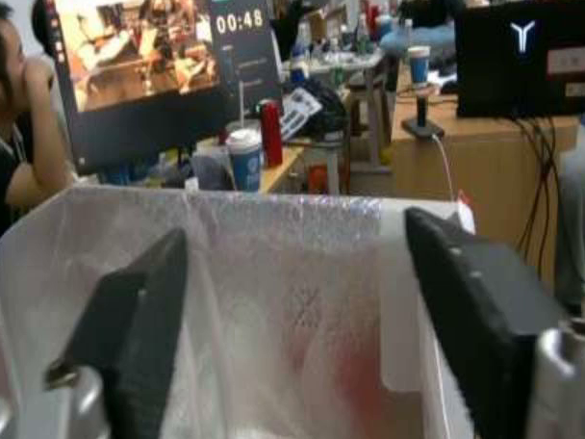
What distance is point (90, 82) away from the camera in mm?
1150

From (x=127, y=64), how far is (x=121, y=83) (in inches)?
1.55

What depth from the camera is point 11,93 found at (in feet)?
4.344

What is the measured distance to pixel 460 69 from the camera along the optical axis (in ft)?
4.555

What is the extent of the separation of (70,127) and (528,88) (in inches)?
48.66

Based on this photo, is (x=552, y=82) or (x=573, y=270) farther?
(x=573, y=270)

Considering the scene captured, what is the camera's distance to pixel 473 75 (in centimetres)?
138.2

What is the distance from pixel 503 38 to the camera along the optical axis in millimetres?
1320

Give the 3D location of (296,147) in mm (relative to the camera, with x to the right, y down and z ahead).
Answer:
(11, -171, 1501)

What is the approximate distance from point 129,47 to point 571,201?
1.471 metres

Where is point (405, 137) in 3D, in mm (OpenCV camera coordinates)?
(335, -184, 1424)

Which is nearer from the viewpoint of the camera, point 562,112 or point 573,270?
point 562,112

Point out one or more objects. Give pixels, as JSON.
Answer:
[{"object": "crinkled clear bag", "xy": [277, 403]}]

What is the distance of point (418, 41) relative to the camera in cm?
228.6

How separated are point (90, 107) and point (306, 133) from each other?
0.714m

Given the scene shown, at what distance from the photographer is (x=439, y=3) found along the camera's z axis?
2.335 metres

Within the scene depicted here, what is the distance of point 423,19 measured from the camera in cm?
239.5

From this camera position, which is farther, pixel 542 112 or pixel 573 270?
pixel 573 270
